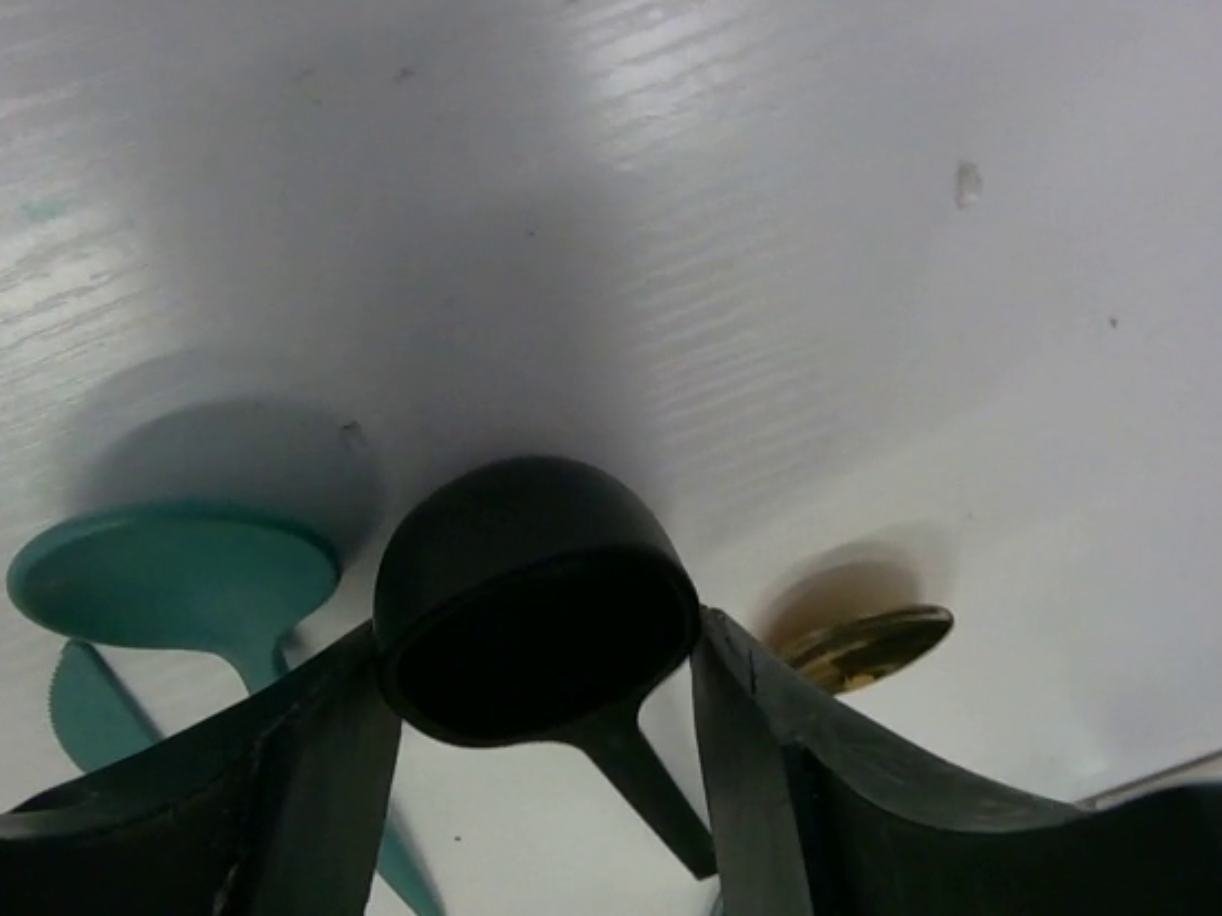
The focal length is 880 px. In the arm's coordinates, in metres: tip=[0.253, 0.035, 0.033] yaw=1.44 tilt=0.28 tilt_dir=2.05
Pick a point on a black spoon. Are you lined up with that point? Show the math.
Black spoon: pixel (537, 597)
Where the gripper would land: (548, 627)
Error right in the picture ≈ -0.001 m
Error up in the picture ≈ 0.011 m
Picture right, in the arm's axes = (cos(yaw), sin(yaw)) = (cos(1.44), sin(1.44)) = (0.130, 0.991)
Picture up, in the arm's axes = (-sin(yaw), cos(yaw)) = (-0.991, 0.130)
Move = error right × picture right + error up × picture up = -0.001 × (0.130, 0.991) + 0.011 × (-0.991, 0.130) = (-0.011, 0.000) m
Target = tip + move = (0.253, 0.035) + (-0.011, 0.000) = (0.242, 0.035) m
Distance to move = √((-0.011)² + 0.000²) = 0.011 m
Lined up (within 0.02 m)? 0.011 < 0.02, so yes
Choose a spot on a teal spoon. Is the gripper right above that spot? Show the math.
Teal spoon: pixel (191, 575)
Where the gripper would land: (548, 627)
Error right in the picture ≈ -0.050 m
Error up in the picture ≈ 0.027 m
Picture right, in the arm's axes = (cos(yaw), sin(yaw)) = (cos(1.44), sin(1.44)) = (0.130, 0.991)
Picture up, in the arm's axes = (-sin(yaw), cos(yaw)) = (-0.991, 0.130)
Move = error right × picture right + error up × picture up = -0.050 × (0.130, 0.991) + 0.027 × (-0.991, 0.130) = (-0.033, -0.046) m
Target = tip + move = (0.253, 0.035) + (-0.033, -0.046) = (0.220, -0.011) m
Distance to move = √((-0.033)² + (-0.046)²) = 0.057 m
Lined up (within 0.02 m)? 0.057 ≥ 0.02, so no
